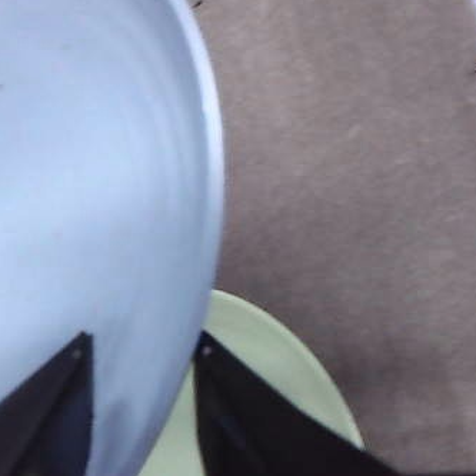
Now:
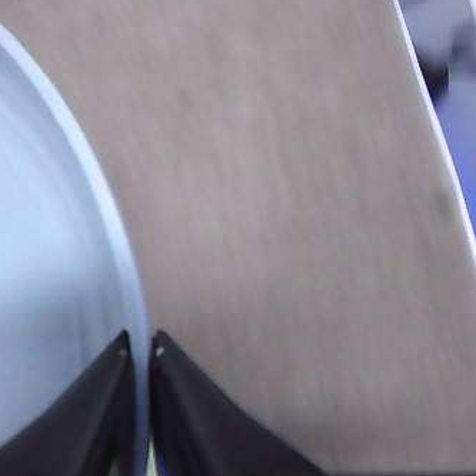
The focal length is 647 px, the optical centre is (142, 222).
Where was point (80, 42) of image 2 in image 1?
out of view
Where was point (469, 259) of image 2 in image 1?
out of view
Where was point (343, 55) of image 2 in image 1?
out of view
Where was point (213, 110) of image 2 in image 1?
[230, 10]
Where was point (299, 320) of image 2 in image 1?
[340, 215]
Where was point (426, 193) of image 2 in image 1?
[463, 62]
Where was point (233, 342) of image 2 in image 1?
[276, 245]
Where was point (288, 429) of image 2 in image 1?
[339, 323]
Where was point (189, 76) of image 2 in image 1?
out of view
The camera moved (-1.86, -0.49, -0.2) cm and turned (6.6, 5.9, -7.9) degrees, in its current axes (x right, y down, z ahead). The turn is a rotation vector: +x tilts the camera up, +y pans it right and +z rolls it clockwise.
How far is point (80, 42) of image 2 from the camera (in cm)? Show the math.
Match in image 1: out of view, so can't triangulate
Estimated depth ≈ 45.7 cm
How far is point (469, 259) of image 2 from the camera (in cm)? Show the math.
Match in image 1: out of view, so can't triangulate
Estimated depth ≈ 30.7 cm
